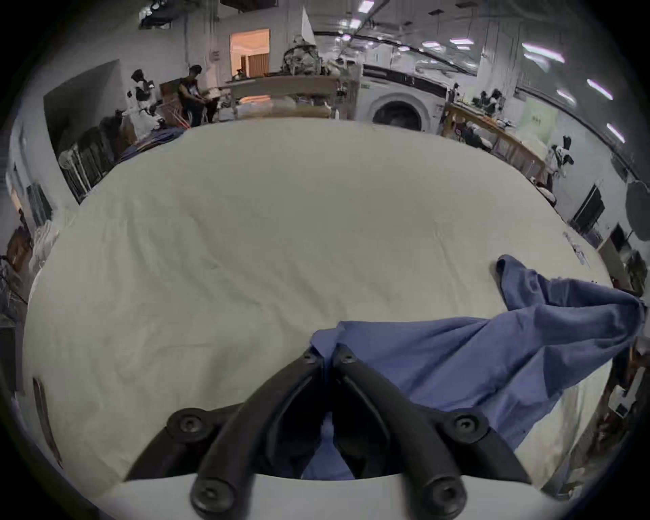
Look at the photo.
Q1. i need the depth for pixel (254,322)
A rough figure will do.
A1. about 16 cm

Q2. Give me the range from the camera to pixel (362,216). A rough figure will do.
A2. about 25 cm

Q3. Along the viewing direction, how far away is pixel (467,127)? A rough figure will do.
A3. about 267 cm

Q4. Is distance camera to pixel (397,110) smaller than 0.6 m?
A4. no

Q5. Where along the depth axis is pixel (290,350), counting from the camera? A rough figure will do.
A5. about 15 cm

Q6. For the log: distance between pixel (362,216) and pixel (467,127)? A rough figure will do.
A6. about 466 cm

